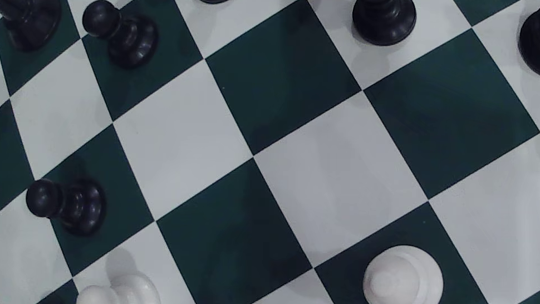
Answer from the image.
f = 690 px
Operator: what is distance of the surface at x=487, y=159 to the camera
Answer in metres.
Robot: 0.183
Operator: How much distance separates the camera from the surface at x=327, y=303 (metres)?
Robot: 0.188
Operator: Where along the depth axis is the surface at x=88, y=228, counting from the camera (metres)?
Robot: 0.210
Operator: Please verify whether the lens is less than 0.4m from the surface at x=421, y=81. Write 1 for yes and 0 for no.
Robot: 1
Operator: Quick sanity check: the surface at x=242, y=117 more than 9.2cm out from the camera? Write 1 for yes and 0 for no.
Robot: 1
